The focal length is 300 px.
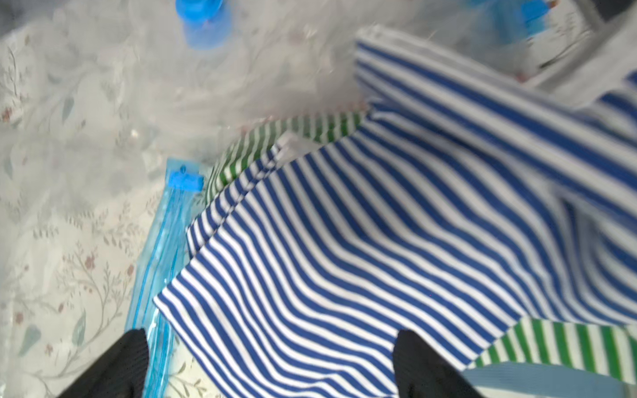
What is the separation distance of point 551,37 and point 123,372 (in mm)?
342

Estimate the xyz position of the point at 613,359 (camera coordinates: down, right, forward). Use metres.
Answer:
(0.077, 0.152, 0.190)

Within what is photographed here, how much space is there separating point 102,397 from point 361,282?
0.121m

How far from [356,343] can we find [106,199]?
269 mm

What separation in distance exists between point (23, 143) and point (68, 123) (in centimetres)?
6.4

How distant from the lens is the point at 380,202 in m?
0.162

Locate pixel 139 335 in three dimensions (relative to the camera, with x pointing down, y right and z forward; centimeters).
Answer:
(3.9, -5.5, 8.6)

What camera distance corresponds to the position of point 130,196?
276 mm

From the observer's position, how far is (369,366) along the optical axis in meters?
0.181

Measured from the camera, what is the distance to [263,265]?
0.173 metres

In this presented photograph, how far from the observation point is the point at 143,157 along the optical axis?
0.280m

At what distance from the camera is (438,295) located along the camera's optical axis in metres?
0.163

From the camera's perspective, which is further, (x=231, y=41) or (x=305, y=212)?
(x=231, y=41)

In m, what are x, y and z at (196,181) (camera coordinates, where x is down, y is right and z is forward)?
(-0.014, -0.101, 0.231)

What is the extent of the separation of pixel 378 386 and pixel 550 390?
0.111 m

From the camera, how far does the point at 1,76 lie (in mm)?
308

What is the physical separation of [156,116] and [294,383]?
25.7 centimetres

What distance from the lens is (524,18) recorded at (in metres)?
0.261

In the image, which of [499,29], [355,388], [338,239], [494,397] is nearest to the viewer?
[338,239]

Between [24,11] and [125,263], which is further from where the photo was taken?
[24,11]

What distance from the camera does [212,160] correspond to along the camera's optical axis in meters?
0.273

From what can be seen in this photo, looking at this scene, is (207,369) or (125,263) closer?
(207,369)

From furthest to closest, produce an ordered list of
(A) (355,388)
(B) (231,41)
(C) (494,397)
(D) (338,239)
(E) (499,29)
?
1. (B) (231,41)
2. (E) (499,29)
3. (C) (494,397)
4. (A) (355,388)
5. (D) (338,239)
